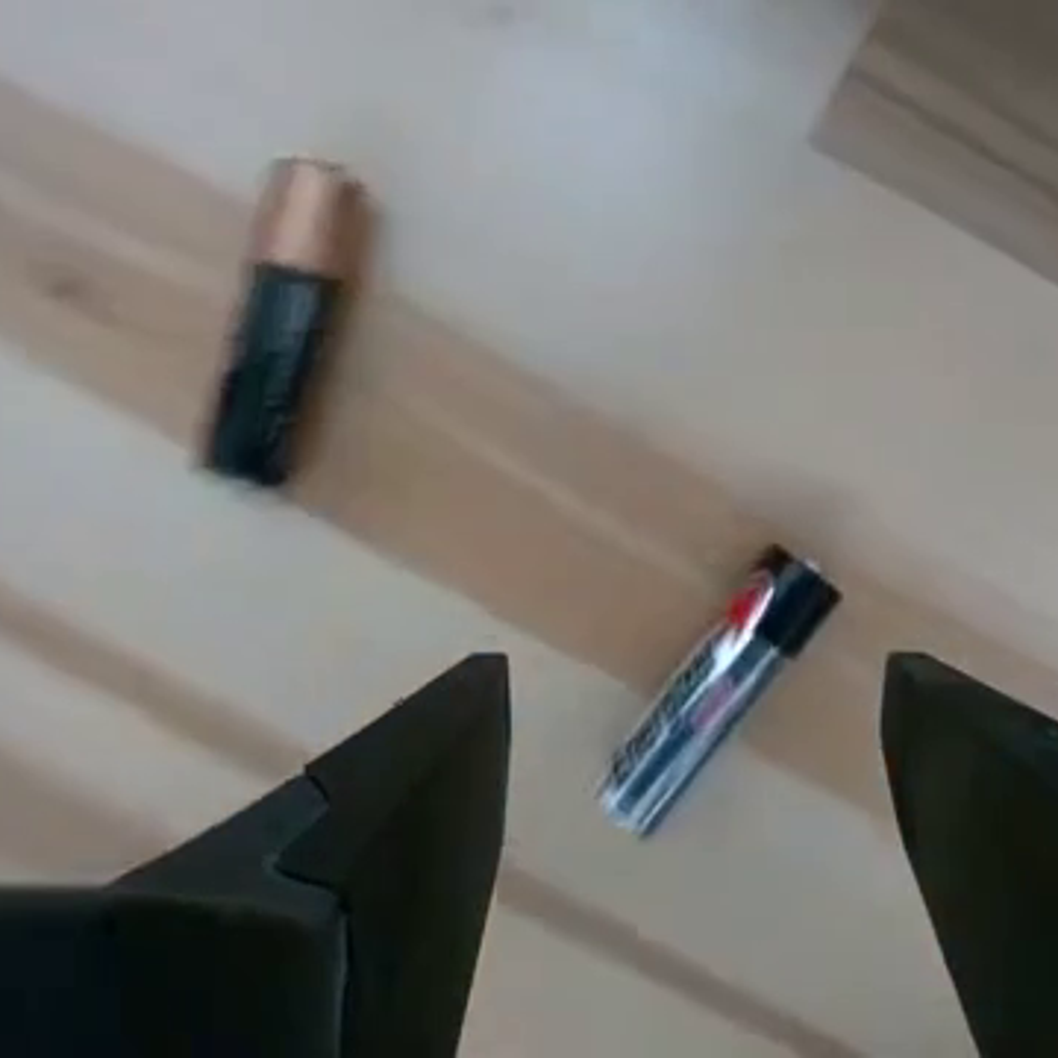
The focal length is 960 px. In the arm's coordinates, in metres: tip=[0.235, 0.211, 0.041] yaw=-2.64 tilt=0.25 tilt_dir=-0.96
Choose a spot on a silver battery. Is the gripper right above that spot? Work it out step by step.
Silver battery: pixel (715, 697)
Going straight down, the gripper lands at: (680, 618)
Offset right in the image ≈ 0.005 m
Offset up in the image ≈ -0.010 m
Image right, in the arm's axes = (cos(yaw), sin(yaw)) = (cos(-2.64), sin(-2.64)) = (-0.877, -0.481)
Image up, in the arm's axes = (-sin(yaw), cos(yaw)) = (0.481, -0.877)
Move = offset right * image right + offset up * image up = 0.005 * (-0.877, -0.481) + (-0.010) * (0.481, -0.877) = (-0.009, 0.006) m
Target = tip + move = (0.235, 0.211) + (-0.009, 0.006) = (0.226, 0.217) m
Length of the move = sqrt((-0.009)^2 + 0.006^2) = 0.011 m
Lined up (within 0.02 m)? 0.011 < 0.02, so yes
